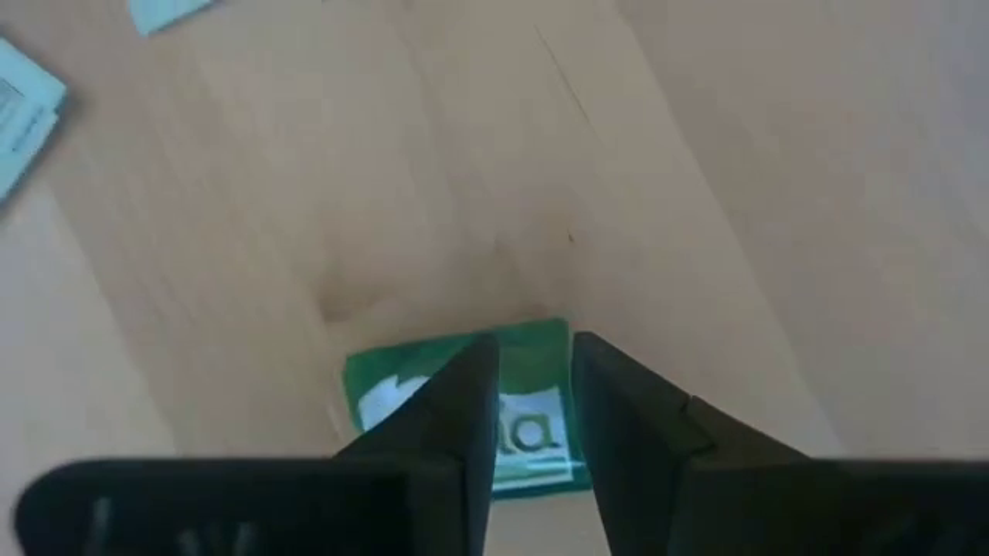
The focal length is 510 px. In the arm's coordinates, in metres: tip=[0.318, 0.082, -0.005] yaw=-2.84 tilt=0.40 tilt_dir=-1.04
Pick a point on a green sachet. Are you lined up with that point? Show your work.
Green sachet: at (532, 405)
Going straight down, the gripper lands at: (538, 357)
Offset right in the picture ≈ -0.001 m
Offset up in the picture ≈ -0.011 m
Picture right, in the arm's axes = (cos(yaw), sin(yaw)) = (cos(-2.84), sin(-2.84)) = (-0.955, -0.297)
Picture up, in the arm's axes = (-sin(yaw), cos(yaw)) = (0.297, -0.955)
Move = offset right × picture right + offset up × picture up = -0.001 × (-0.955, -0.297) + (-0.011) × (0.297, -0.955) = (-0.002, 0.011) m
Target = tip + move = (0.318, 0.082) + (-0.002, 0.011) = (0.316, 0.093) m
Length of the move = √((-0.002)² + 0.011²) = 0.011 m
Lined up (within 0.02 m)? 0.011 < 0.02, so yes
